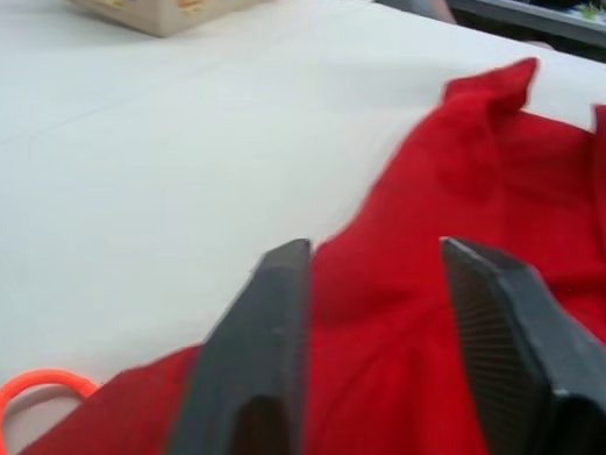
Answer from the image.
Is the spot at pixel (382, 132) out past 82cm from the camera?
No
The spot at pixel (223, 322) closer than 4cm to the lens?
No
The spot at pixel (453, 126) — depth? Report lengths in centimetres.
30.3cm
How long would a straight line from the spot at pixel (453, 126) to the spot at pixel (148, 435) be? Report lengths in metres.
0.260m
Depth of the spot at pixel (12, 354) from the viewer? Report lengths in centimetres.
15.8cm
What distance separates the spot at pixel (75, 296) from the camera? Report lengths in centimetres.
18.2cm
